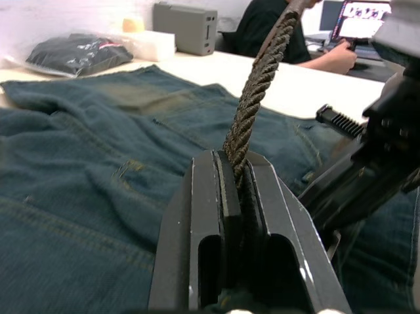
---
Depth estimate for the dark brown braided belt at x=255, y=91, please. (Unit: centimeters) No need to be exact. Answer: 8
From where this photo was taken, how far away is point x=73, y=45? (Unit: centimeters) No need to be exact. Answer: 54
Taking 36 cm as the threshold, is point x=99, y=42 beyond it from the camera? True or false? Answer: True
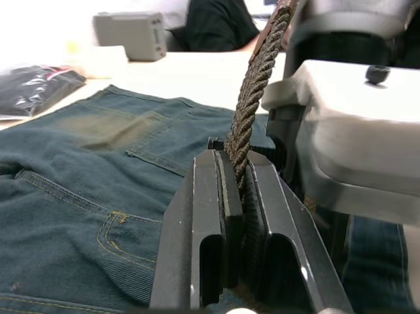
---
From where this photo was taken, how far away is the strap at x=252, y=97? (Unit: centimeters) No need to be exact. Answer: 8
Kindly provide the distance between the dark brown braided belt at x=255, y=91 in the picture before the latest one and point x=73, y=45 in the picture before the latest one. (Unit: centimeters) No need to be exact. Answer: 60
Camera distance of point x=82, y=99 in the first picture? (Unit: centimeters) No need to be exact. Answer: 35
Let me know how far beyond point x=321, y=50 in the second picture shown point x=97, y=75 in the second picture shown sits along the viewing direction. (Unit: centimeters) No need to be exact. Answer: 51
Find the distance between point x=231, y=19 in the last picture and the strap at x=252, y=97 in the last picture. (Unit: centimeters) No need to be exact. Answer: 98
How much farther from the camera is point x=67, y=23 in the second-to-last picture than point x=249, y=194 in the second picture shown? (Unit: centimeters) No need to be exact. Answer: 53
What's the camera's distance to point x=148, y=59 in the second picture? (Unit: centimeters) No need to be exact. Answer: 74
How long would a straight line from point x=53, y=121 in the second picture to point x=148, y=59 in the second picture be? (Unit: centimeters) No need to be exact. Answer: 39
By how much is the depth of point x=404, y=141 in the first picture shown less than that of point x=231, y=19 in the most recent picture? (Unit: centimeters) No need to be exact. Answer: 80
